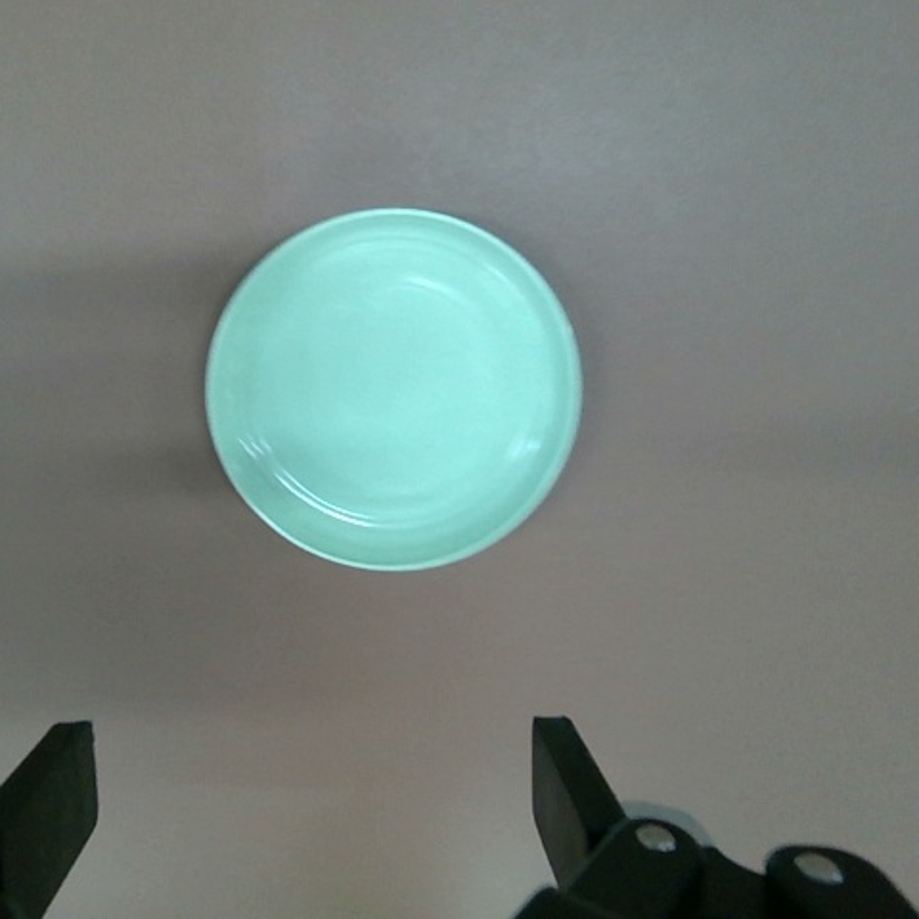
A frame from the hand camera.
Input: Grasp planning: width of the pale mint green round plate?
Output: About 20.0 cm
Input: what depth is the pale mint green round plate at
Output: About 41.5 cm
